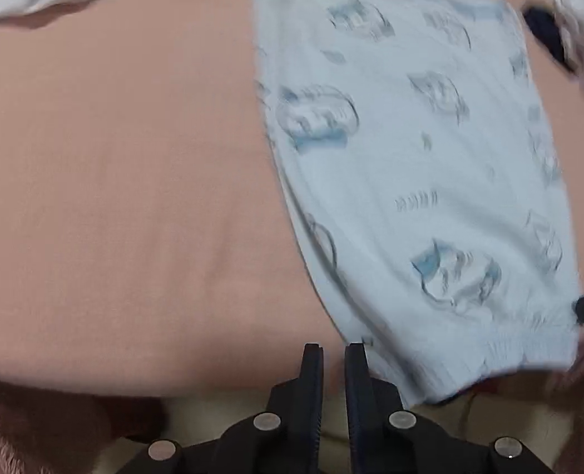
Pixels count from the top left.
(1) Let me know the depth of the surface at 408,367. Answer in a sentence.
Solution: It's about 0.123 m away.
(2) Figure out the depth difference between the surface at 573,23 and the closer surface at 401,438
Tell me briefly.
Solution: 0.180 m behind.
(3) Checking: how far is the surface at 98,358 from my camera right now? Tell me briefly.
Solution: 0.113 m.
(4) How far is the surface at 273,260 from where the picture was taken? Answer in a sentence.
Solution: It's roughly 0.142 m from the lens.
